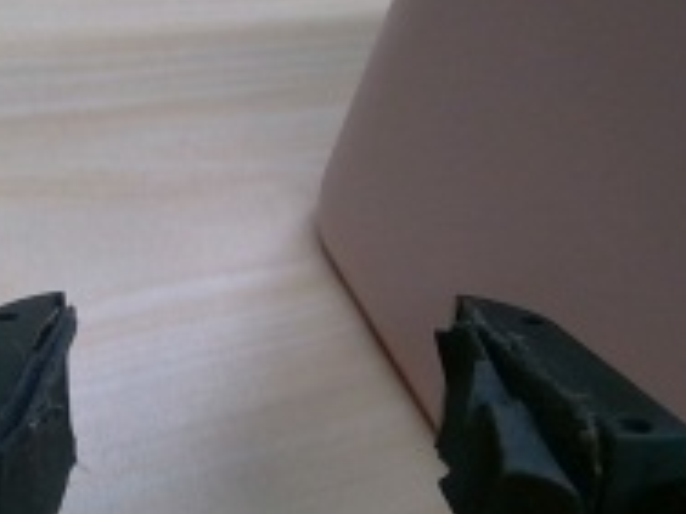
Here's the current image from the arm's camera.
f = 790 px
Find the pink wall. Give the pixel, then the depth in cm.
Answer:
680,169, 12 cm
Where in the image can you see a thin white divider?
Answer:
not visible
